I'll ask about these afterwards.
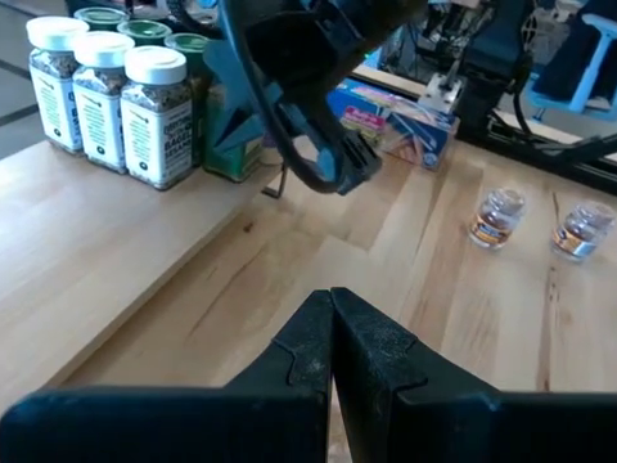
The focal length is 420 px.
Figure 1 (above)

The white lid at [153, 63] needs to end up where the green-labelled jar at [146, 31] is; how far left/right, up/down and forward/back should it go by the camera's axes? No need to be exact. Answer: left: 2 centimeters, up: 4 centimeters, forward: 4 centimeters
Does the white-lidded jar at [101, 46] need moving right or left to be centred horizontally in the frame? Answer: right
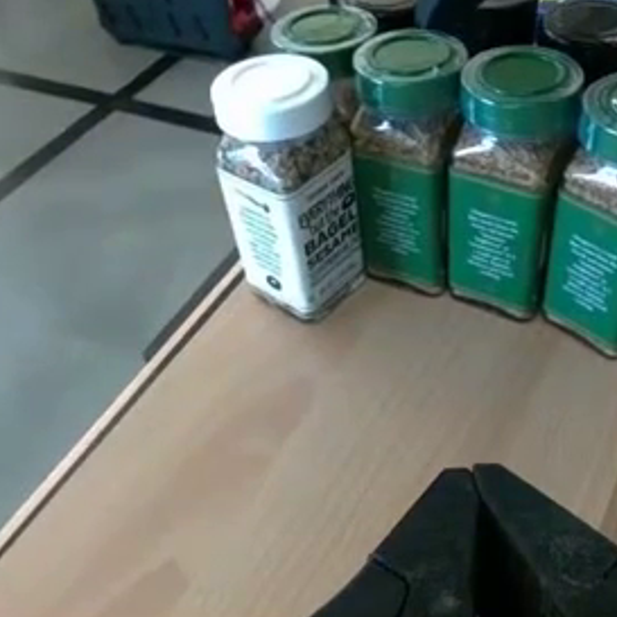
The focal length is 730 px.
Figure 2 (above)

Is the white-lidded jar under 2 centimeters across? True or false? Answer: false
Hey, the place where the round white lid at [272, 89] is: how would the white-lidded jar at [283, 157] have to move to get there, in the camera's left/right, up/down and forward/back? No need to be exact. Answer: left: 0 centimeters, up: 2 centimeters, back: 1 centimeter
